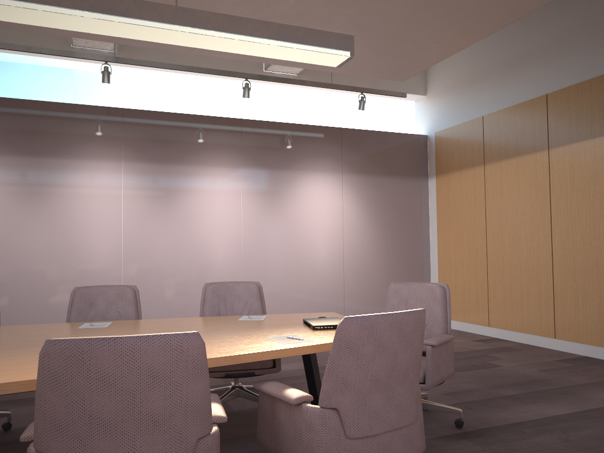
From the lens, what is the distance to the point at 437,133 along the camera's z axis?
821cm

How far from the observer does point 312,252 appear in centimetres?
757

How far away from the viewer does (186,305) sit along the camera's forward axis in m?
6.84

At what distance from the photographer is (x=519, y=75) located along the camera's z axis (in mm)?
6668

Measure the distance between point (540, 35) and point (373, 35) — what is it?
9.60ft

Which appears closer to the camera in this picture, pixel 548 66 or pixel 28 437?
pixel 28 437

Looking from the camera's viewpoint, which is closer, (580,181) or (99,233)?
(580,181)

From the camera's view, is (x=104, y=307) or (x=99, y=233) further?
(x=99, y=233)

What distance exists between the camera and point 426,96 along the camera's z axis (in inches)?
334

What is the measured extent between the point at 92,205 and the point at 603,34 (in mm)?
6143

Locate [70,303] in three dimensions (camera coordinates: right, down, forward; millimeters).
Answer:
(-1713, 569, 3870)

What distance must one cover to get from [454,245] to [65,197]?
17.7 feet

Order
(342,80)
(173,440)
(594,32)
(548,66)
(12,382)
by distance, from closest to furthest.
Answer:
(173,440)
(12,382)
(594,32)
(548,66)
(342,80)

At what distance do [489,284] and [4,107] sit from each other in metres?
6.50

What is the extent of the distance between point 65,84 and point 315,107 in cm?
352

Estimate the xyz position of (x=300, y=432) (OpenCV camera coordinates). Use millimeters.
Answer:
(-6, 812, 2061)

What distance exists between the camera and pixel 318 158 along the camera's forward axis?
25.2ft

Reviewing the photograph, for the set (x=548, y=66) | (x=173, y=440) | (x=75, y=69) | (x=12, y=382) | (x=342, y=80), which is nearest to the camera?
(x=173, y=440)

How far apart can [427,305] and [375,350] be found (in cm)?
184

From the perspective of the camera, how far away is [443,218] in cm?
804

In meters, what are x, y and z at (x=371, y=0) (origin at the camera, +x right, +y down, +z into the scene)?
(0.53, -1.72, 3.99)

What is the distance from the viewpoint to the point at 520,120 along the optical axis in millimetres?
6645

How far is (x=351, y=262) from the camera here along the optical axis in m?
7.81
